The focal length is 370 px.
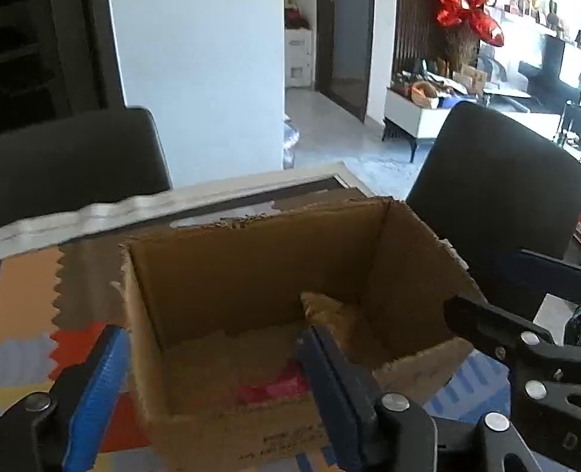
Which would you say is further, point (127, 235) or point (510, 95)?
point (510, 95)

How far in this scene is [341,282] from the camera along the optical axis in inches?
14.46

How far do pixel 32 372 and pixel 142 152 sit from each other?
0.45 metres

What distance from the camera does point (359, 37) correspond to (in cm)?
292.1

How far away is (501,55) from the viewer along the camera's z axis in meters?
2.82

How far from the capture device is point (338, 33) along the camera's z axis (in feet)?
10.23

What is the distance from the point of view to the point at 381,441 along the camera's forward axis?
7.4cm

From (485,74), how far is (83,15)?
2.62 m

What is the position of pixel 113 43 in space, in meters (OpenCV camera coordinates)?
(-0.550, -0.641, 0.978)

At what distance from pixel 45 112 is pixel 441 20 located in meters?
3.20

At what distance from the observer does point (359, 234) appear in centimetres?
32.9

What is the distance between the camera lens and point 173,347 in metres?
0.34

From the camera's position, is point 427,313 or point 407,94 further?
point 407,94

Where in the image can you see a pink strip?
(274, 385)

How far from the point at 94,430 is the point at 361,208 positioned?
26.7 centimetres

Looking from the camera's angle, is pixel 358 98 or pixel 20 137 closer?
pixel 20 137

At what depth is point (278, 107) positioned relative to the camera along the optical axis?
1389mm

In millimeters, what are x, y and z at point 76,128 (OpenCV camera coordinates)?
(-388, -205, 576)
